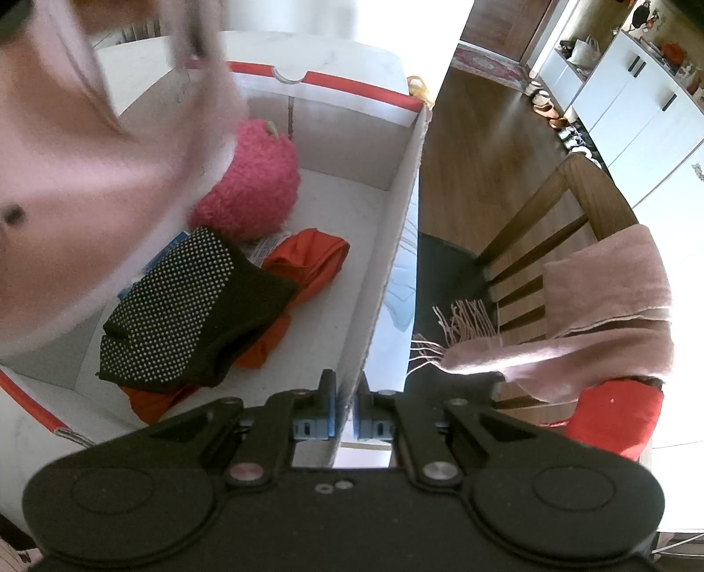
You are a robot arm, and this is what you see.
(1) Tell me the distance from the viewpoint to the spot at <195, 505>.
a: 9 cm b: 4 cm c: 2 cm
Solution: b
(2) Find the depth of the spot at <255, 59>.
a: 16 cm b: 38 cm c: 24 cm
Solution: b
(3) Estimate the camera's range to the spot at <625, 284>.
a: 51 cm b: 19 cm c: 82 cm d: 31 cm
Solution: d
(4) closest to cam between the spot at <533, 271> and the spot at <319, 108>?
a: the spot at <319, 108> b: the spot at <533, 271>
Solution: a
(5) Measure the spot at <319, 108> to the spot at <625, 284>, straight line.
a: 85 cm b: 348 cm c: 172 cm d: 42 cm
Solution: d
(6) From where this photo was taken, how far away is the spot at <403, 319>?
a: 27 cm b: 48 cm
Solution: a
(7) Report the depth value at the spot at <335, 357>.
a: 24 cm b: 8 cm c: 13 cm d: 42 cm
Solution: a
